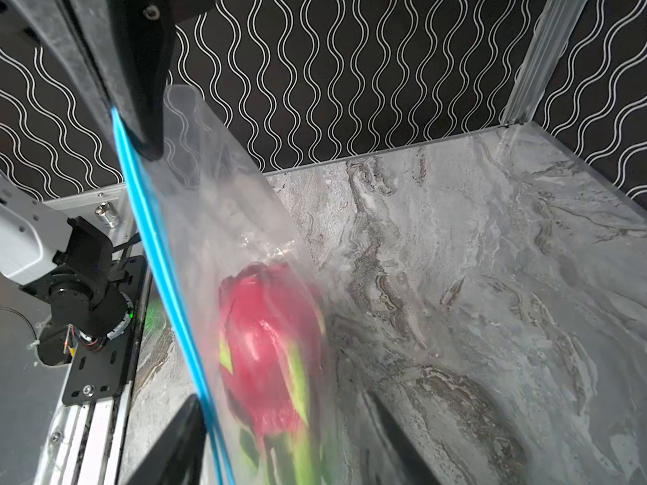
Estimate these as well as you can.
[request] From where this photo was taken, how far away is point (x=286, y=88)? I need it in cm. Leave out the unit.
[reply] 55.3
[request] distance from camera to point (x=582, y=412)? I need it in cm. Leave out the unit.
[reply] 35.3
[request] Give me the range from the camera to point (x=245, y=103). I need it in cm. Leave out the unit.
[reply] 54.9
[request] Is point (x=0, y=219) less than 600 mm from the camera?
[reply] yes
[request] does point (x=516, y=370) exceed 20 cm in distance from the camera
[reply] yes
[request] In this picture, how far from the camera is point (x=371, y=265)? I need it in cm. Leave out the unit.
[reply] 46.1
